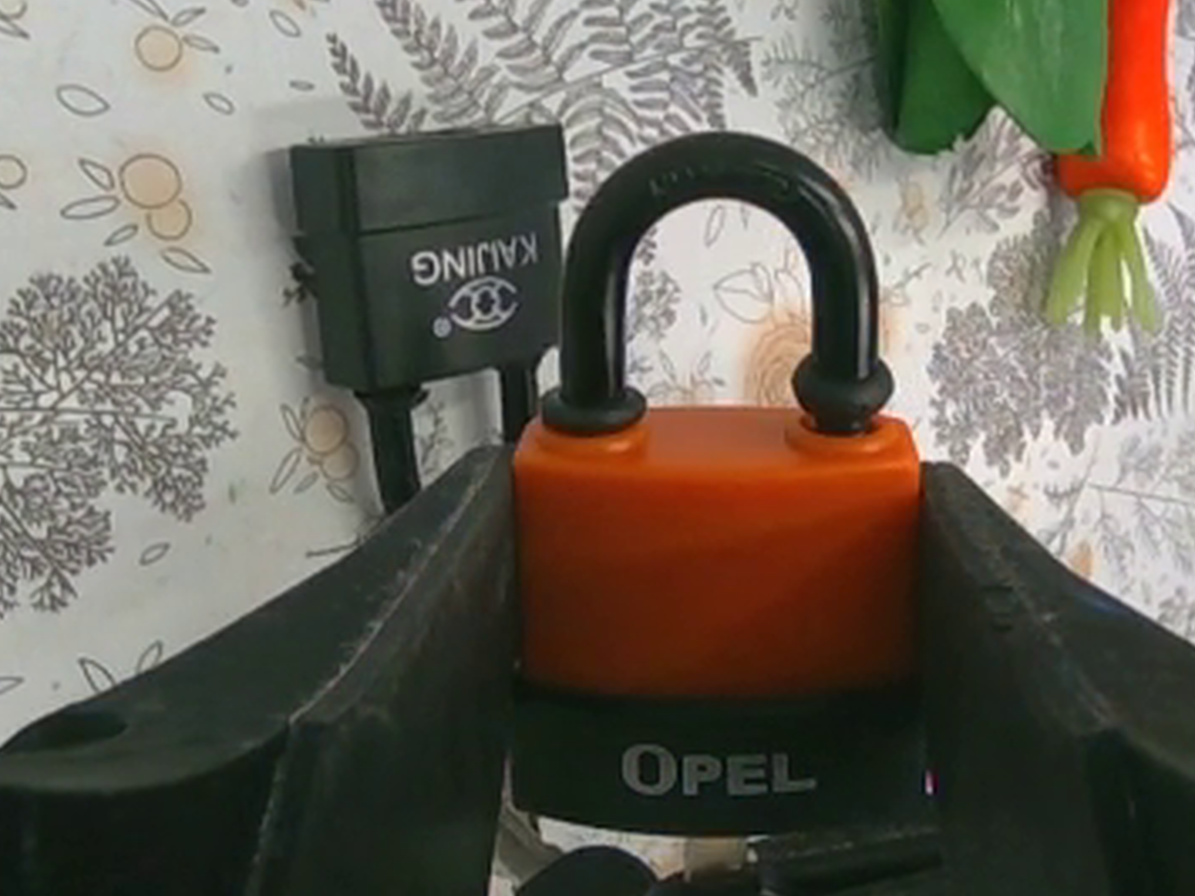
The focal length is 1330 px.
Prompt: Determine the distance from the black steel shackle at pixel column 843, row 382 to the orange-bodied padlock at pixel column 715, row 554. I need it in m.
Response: Around 0.021 metres

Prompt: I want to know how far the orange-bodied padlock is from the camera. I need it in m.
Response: Around 0.129 metres

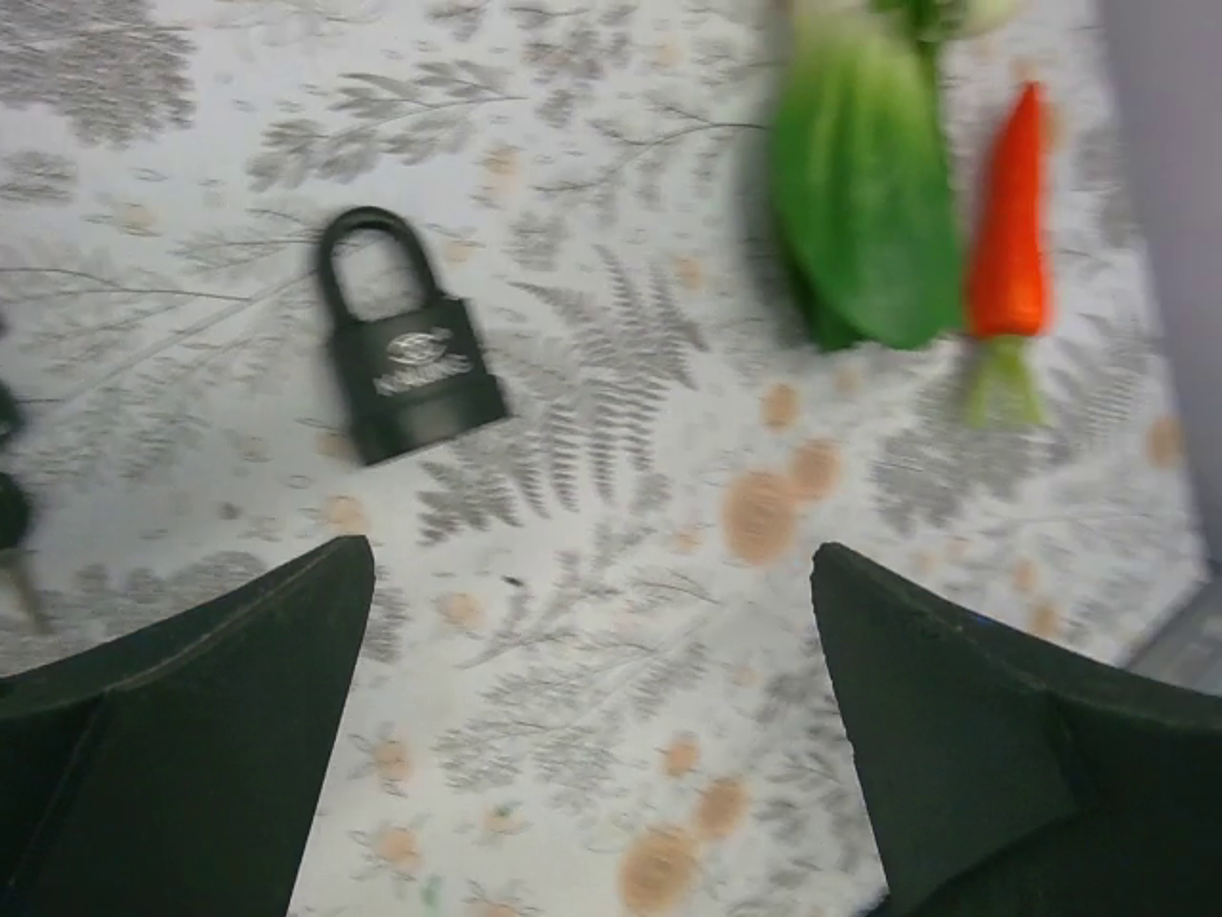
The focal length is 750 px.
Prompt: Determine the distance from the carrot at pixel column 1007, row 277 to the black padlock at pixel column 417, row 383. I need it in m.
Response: Around 0.322 metres

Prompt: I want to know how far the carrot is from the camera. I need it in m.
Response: Around 0.397 metres

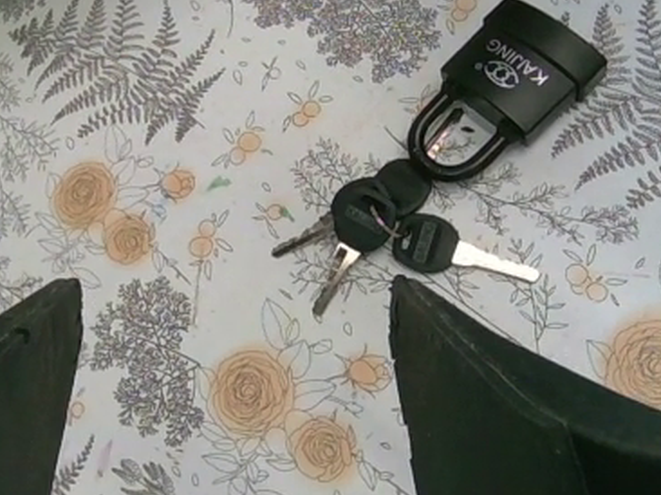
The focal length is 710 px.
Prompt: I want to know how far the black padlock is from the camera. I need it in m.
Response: Around 0.314 metres

